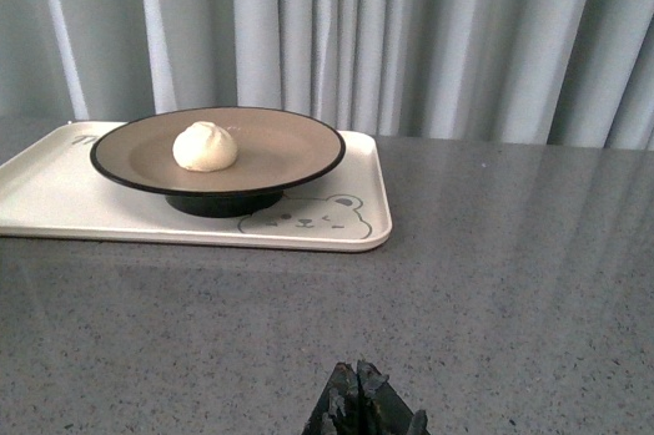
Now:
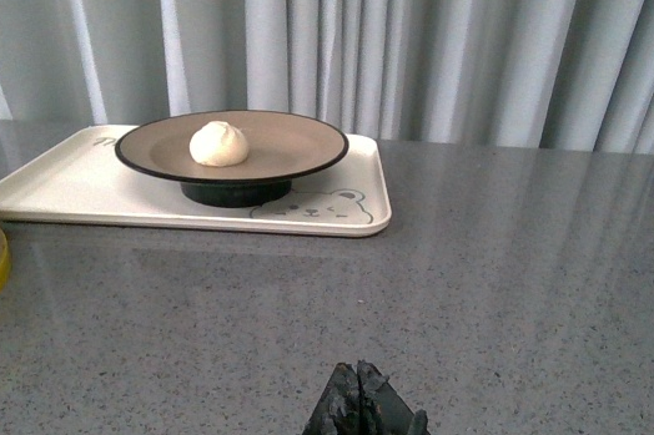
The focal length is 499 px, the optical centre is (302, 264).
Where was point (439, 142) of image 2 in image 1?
[442, 138]
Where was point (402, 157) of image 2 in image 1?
[402, 156]
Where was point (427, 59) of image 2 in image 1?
[428, 50]
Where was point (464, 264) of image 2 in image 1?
[472, 284]
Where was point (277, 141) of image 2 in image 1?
[268, 141]
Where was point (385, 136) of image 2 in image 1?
[383, 132]
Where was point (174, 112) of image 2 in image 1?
[159, 107]
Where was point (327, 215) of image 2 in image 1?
[322, 225]
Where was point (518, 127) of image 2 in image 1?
[525, 122]
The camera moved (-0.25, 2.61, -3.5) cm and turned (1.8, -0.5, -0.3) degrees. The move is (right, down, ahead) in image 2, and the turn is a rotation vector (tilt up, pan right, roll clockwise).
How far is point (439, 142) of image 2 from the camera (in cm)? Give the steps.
In image 1: (442, 138)
Lens distortion: small
Without the rotation = (442, 138) rotated by (-1.8, 0.5, 0.3) degrees = (446, 155)
Parallax in y = 155 - 142 = 13 px
Pixels from centre = 155 - 264 = -109 px
Depth = (focal length * move down - pixels from centre * move ahead) / parallax = (499 * 2.61 - (-109) * (-3.5)) / 13 = (1302.39 - 381.5) / 13 = 920.89 / 13 = 70.8 cm
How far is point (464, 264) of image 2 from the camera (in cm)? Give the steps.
In image 1: (472, 284)
Lens distortion: small
Without the rotation = (472, 284) rotated by (-1.8, 0.5, 0.3) degrees = (477, 301)
Parallax in y = 301 - 264 = 37 px
Pixels from centre = 301 - 264 = 37 px
Depth = (focal length * move down - pixels from centre * move ahead) / parallax = (499 * 2.61 - 37 * (-3.5)) / 37 = (1302.39 - (-129.5)) / 37 = 1431.89 / 37 = 38.7 cm
